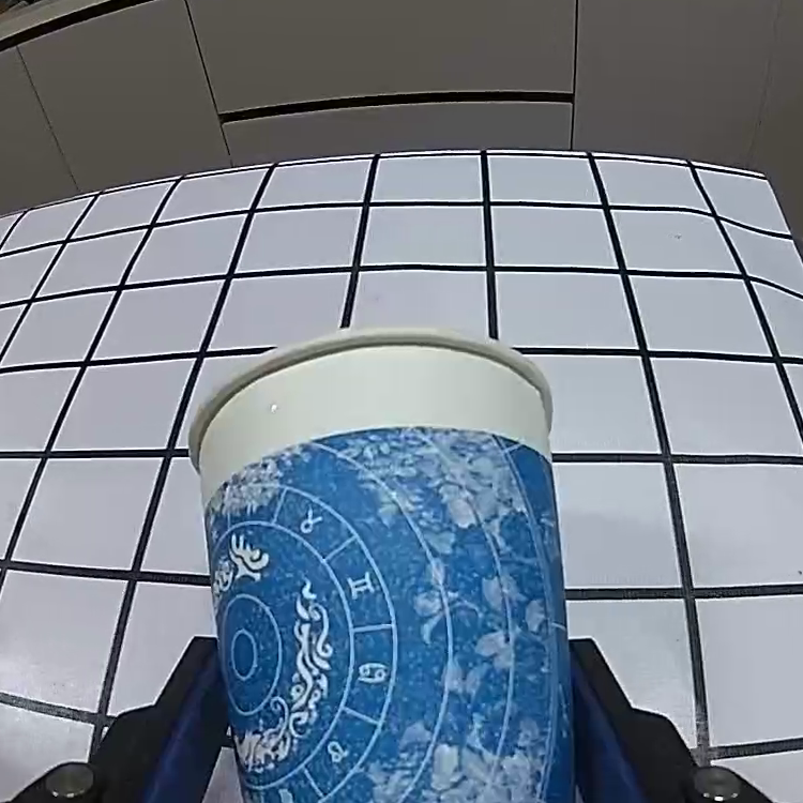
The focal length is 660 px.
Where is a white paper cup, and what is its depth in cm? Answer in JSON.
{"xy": [383, 634], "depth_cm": 8.5}
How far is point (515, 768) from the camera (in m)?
0.083
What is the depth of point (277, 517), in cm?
9.3
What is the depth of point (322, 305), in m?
0.215
